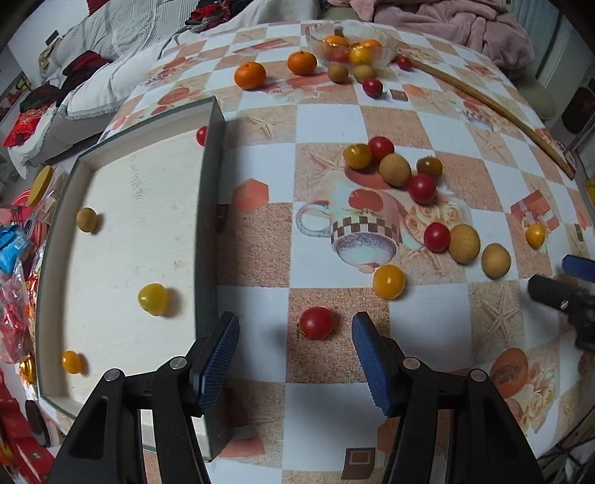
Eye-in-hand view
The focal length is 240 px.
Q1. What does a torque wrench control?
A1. How tightly a bolt is turned

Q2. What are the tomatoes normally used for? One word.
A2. Eating

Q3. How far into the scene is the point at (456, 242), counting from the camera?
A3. 13.7 cm

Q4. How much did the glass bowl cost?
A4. The photo can't show what the bowl cost.

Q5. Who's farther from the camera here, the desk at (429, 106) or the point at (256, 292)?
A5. the desk at (429, 106)

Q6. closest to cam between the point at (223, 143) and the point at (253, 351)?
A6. the point at (253, 351)

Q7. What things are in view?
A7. Tomatoes, oranges, brown round items, a tray, a glass bowl, a stick, a patterned tablecloth and gripper fingers.

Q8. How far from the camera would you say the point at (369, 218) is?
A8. 16.8 cm

